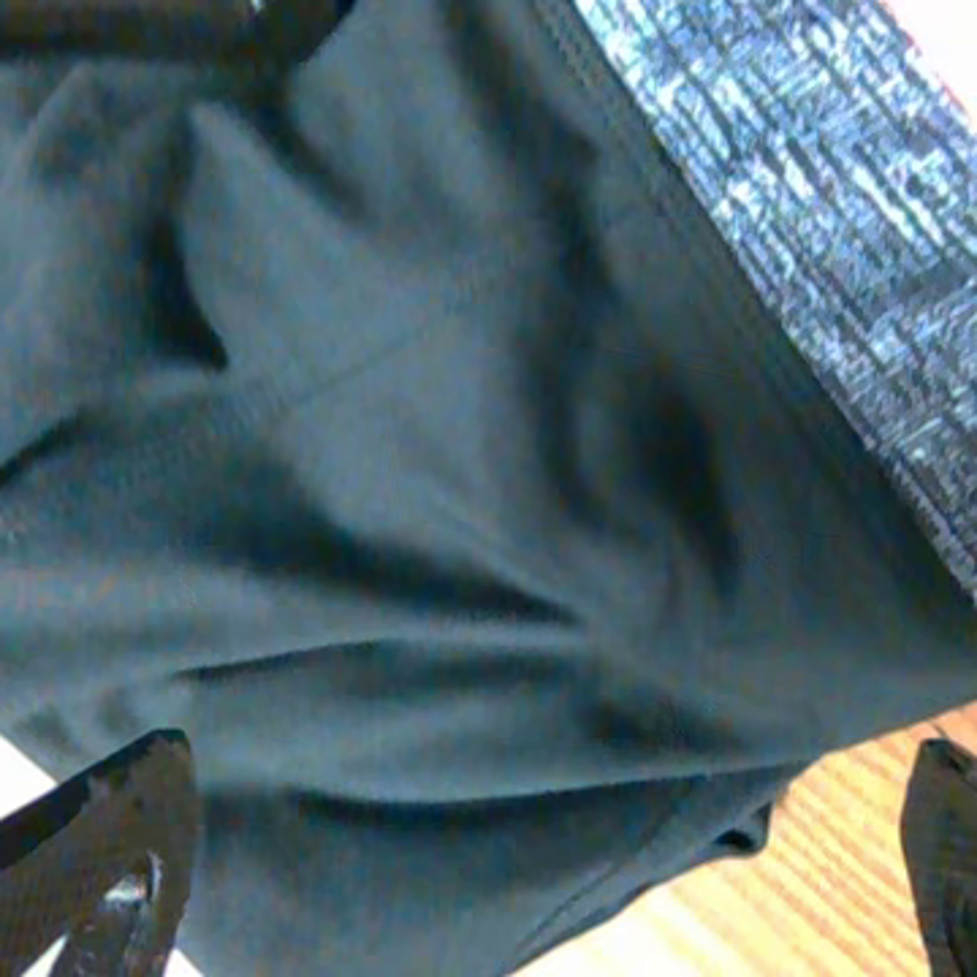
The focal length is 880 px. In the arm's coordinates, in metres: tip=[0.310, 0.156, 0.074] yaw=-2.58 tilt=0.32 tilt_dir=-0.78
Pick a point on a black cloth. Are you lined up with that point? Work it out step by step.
Black cloth: pixel (356, 473)
Spot straight below the gripper: (579, 636)
Error right in the picture ≈ -0.041 m
Error up in the picture ≈ 0.028 m
Picture right, in the arm's axes = (cos(yaw), sin(yaw)) = (cos(-2.58), sin(-2.58)) = (-0.846, -0.533)
Picture up, in the arm's axes = (-sin(yaw), cos(yaw)) = (0.533, -0.846)
Move = error right * picture right + error up * picture up = -0.041 * (-0.846, -0.533) + 0.028 * (0.533, -0.846) = (0.050, -0.002) m
Goal = tip + move = (0.310, 0.156) + (0.050, -0.002) = (0.360, 0.154) m
Distance to move = sqrt(0.050^2 + (-0.002)^2) = 0.050 m
Lined up (within 0.02 m)? 0.050 >= 0.02, so no
